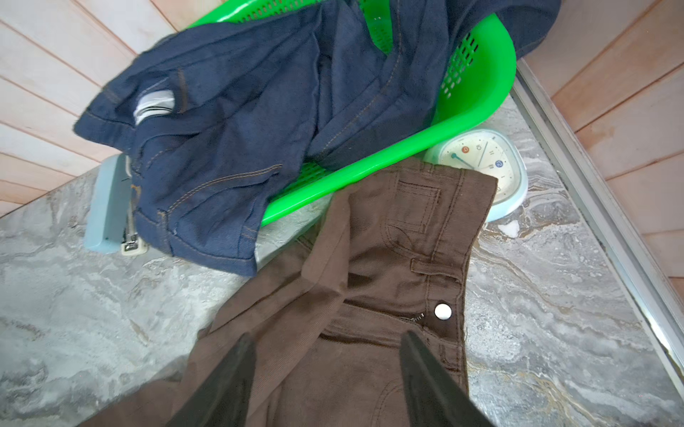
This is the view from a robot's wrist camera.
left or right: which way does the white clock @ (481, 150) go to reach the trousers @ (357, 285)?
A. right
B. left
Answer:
B
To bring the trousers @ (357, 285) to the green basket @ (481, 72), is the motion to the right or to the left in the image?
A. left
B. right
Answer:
B
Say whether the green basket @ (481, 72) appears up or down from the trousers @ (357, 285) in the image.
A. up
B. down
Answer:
A
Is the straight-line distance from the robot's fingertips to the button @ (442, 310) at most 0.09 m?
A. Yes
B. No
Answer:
B
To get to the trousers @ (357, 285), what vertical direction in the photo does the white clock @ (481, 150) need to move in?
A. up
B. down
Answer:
B
